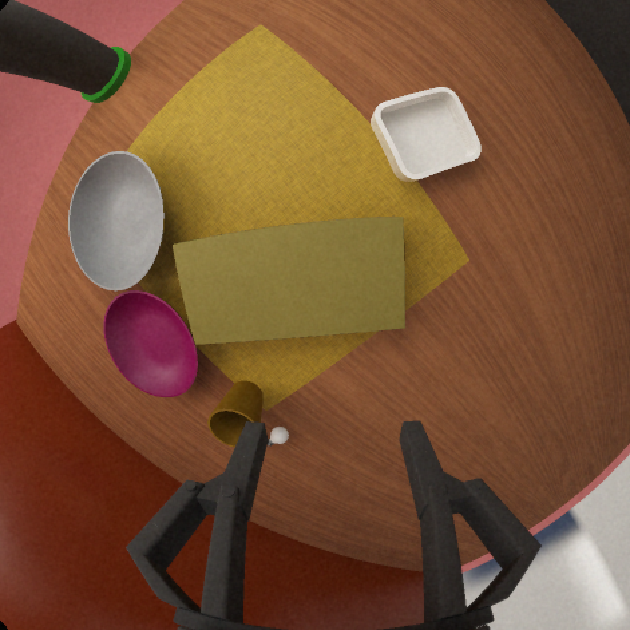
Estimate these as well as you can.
(1) In terms of distance to the camera, which is greater: the bowl at (150, 344) or the box at (294, 280)?
Solution: The bowl.
(2) Could you estimate how far point (495, 185) is from the camera? A rough figure will do.
Solution: 0.27 meters.
(3) Check which of the tray at (424, 133) and the bulb at (277, 436) is farther from the camera.
Solution: The bulb.
(4) What distance separates point (113, 155) from the camera? A rough figure will do.
Solution: 0.23 meters.
(5) Where along the depth axis is the cup at (241, 403), counting from the camera? A rough figure will do.
Solution: 0.32 meters.
(6) Can you tell how far point (492, 388) is from the camera? A rough figure will do.
Solution: 0.37 meters.
(7) Report the point-to-point distance between the cup at (241, 403) and the tray at (424, 133). A rough figure will do.
Solution: 0.38 meters.
(8) Hey, which is nearer the camera, point (578, 321) or point (248, 244)?
Solution: Point (248, 244).
